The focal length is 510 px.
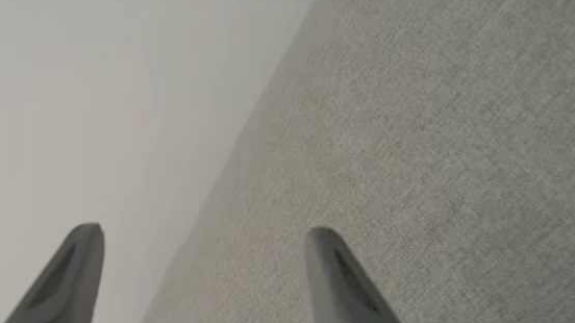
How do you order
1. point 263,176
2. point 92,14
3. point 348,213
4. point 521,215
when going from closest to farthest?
point 521,215, point 348,213, point 263,176, point 92,14

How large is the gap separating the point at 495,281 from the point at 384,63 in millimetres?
117

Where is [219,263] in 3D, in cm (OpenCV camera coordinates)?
(-4.8, 7.1, 35.7)

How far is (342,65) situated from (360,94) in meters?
0.034

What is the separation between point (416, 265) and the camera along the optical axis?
0.198m

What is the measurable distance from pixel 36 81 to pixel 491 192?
1.684 ft

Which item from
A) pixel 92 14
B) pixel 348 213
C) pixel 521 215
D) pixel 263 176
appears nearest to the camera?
pixel 521 215

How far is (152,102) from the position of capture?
0.608m

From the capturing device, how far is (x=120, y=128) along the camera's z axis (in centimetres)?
60.4

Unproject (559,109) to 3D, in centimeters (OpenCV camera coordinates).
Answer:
(8.0, -1.5, 16.8)

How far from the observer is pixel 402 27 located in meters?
0.248

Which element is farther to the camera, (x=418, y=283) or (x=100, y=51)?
(x=100, y=51)

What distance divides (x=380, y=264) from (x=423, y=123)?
0.058 metres

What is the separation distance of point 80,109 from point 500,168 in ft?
1.663

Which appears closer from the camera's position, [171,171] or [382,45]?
[382,45]

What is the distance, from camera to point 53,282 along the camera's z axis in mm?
87

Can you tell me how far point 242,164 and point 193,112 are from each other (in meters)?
0.273

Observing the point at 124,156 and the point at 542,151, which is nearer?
the point at 542,151

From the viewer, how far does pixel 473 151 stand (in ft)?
0.625

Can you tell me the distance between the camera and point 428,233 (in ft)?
0.647

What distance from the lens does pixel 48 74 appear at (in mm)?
547

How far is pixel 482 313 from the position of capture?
0.561 feet

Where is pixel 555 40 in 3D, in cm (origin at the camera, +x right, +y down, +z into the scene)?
(8.3, -3.8, 17.6)
